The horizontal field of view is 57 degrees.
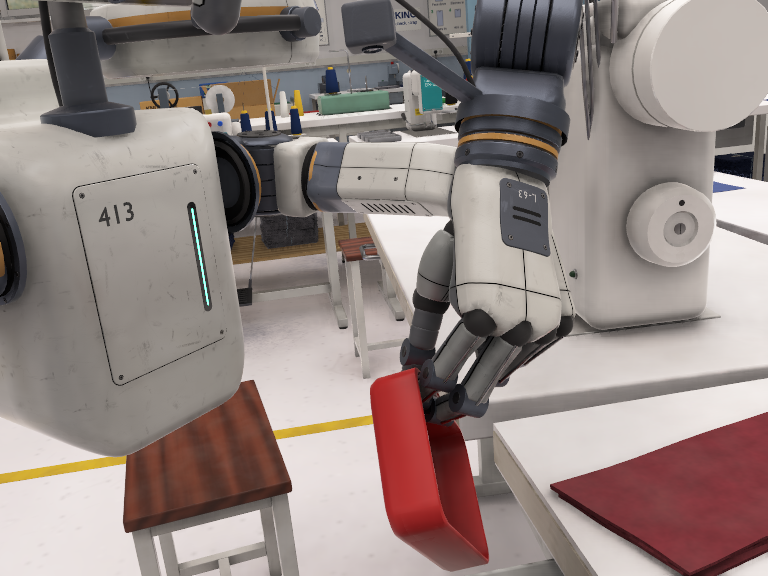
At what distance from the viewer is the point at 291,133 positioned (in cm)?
321.0

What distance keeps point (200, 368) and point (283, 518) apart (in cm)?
52.0

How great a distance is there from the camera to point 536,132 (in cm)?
38.9

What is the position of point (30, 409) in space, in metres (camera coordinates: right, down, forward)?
(-0.301, 0.103, 0.606)

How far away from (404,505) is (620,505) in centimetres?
18.9

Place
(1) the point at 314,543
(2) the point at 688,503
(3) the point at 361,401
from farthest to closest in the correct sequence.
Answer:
(3) the point at 361,401 → (1) the point at 314,543 → (2) the point at 688,503

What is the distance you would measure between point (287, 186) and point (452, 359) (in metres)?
0.417

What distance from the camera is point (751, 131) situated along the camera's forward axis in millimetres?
3453

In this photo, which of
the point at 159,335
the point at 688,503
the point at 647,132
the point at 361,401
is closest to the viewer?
the point at 688,503

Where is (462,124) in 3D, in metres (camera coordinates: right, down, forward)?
(0.045, -0.094, 0.411)

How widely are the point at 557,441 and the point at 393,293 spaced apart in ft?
8.789

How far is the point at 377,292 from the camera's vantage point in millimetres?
3505

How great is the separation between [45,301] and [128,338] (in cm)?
7.7

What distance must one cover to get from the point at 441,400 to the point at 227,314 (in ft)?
1.230

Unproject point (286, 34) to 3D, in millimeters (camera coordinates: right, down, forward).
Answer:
(-115, -300, 843)

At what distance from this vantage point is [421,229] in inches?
52.49

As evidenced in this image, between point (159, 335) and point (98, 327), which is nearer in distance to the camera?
point (98, 327)

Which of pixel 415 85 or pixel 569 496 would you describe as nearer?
pixel 569 496

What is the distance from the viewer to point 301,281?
3.807 m

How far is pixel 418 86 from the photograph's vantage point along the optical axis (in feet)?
9.946

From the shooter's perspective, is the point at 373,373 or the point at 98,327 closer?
the point at 98,327

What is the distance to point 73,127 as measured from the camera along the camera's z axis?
0.603 meters

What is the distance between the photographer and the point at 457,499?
0.468m
